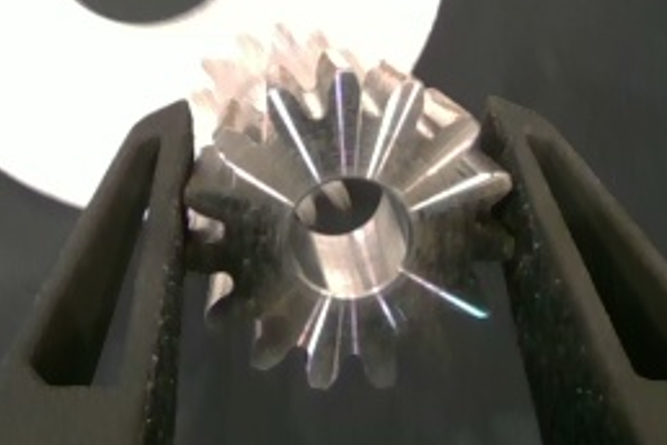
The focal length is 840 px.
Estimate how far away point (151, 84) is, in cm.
20.1
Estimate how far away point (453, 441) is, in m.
0.21
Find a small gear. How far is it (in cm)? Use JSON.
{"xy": [301, 244], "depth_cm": 10.6}
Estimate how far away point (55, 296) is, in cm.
8.5
